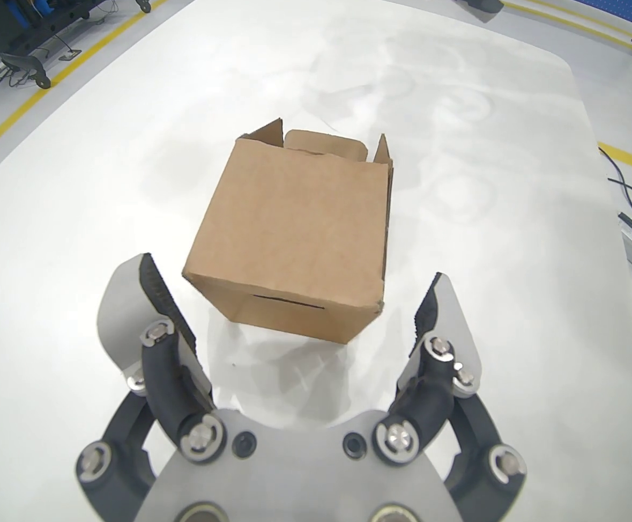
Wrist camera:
proximity winner point column 518, row 407 vs point column 131, row 42:
point column 518, row 407
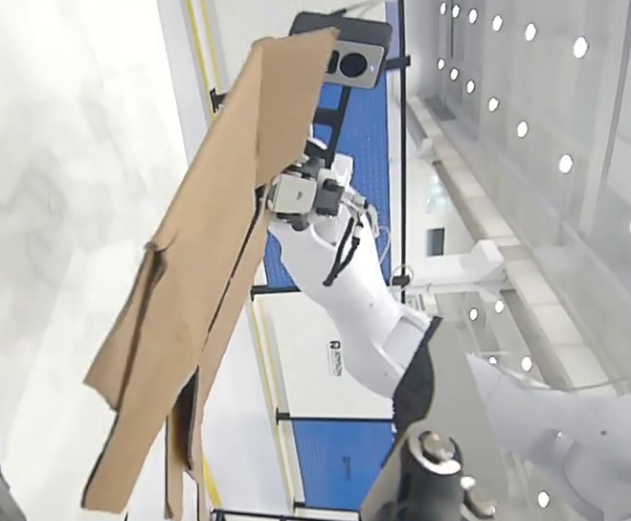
proximity winner point column 292, row 325 vs point column 582, row 21:
point column 292, row 325
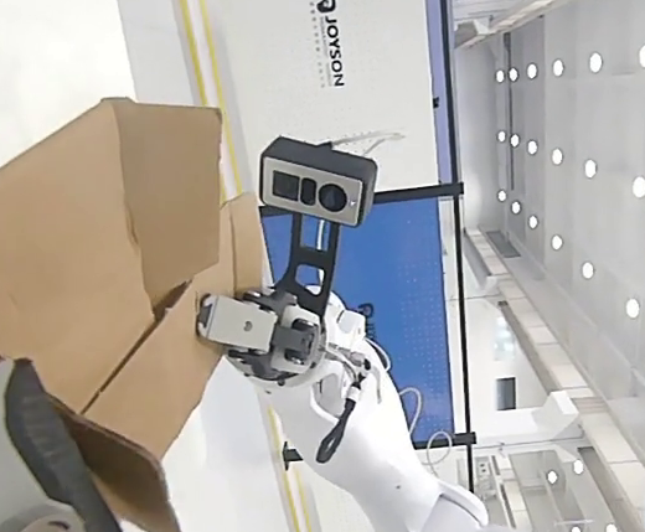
proximity winner point column 560, row 253 vs point column 288, row 6:
point column 288, row 6
